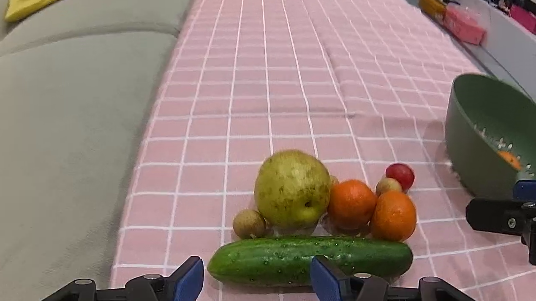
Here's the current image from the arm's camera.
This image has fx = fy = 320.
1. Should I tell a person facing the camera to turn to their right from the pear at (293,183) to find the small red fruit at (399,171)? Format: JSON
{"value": "no"}
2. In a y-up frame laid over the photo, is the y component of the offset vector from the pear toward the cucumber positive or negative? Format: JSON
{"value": "negative"}
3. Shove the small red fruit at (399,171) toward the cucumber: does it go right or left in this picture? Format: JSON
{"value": "left"}
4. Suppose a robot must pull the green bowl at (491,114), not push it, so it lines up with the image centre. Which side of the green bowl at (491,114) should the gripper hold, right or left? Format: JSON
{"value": "left"}
